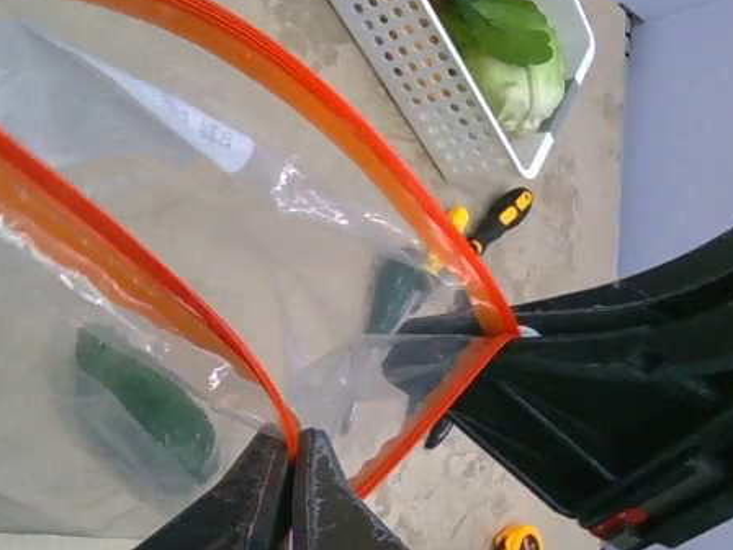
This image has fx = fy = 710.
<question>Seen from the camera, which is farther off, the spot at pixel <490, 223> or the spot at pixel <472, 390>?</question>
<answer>the spot at pixel <490, 223></answer>
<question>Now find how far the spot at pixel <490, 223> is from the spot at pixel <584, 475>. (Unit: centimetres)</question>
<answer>approximately 47 centimeters</answer>
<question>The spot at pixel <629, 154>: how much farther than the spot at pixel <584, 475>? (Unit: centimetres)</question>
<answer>approximately 78 centimeters</answer>
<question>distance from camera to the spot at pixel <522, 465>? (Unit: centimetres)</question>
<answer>approximately 23 centimeters</answer>
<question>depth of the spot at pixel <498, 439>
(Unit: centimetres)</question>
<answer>approximately 23 centimeters</answer>
